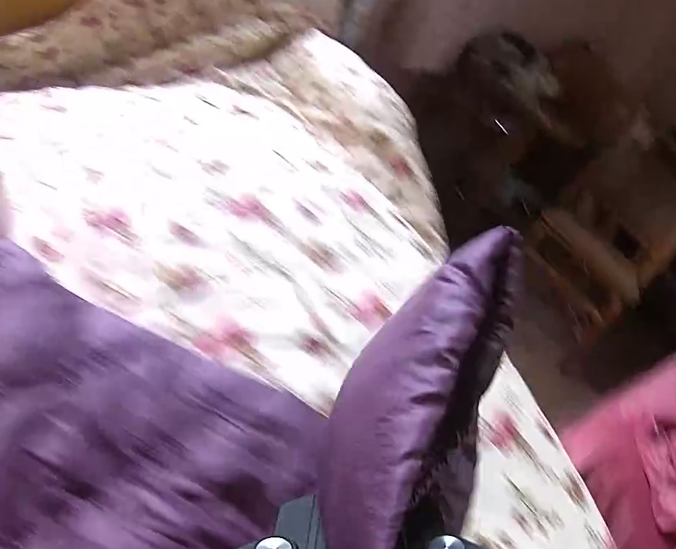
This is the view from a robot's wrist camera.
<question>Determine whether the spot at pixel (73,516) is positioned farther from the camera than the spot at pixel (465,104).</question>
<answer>No.</answer>
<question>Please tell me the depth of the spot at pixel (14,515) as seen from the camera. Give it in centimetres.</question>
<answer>11.9</answer>
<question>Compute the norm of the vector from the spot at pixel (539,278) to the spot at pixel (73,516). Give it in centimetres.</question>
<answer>136.3</answer>
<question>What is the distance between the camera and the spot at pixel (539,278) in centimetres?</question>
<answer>128.2</answer>
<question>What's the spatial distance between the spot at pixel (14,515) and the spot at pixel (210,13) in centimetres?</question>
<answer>90.7</answer>
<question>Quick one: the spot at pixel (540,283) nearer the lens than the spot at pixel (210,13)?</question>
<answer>No.</answer>
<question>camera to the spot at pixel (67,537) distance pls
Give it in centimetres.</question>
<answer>12.5</answer>
